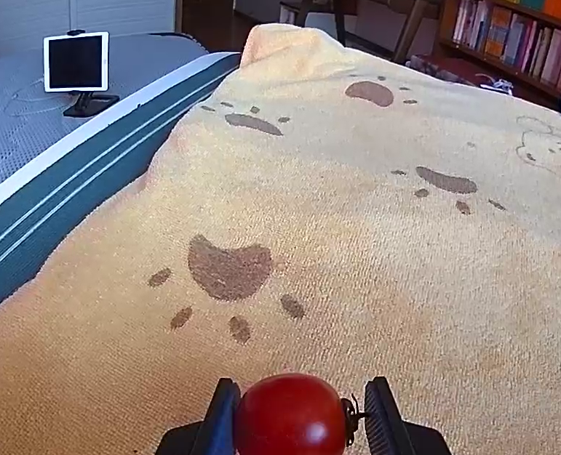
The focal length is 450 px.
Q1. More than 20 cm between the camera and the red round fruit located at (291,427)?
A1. Nope.

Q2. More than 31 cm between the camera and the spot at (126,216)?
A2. Nope.

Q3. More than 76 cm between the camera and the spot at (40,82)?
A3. Yep.

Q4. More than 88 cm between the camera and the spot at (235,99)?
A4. Nope.

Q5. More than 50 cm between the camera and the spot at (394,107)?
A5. Nope.

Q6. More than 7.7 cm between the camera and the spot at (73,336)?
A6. Yep.

